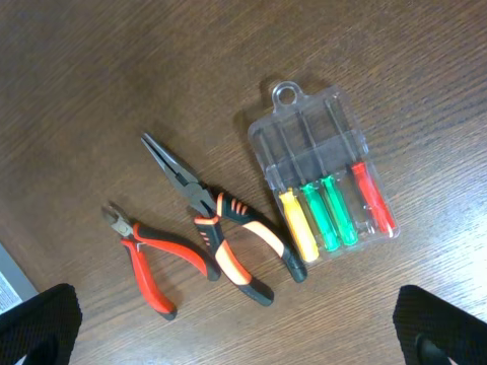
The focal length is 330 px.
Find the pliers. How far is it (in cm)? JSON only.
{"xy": [216, 207], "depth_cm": 25.3}
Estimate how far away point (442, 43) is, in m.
0.216
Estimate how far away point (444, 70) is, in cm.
21.9
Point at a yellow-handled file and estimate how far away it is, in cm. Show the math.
Position in the image: (295, 218)
Endpoints: (285, 193), (313, 260)
Apparent size = √((313 − 285)² + (260 − 193)²) = 73 px
Real size ≈ 5.4 cm
Distance from the camera = focal length × real size / apparent size = 330 × 5.4 / 73 = 24.4 cm
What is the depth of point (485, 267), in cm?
23.7
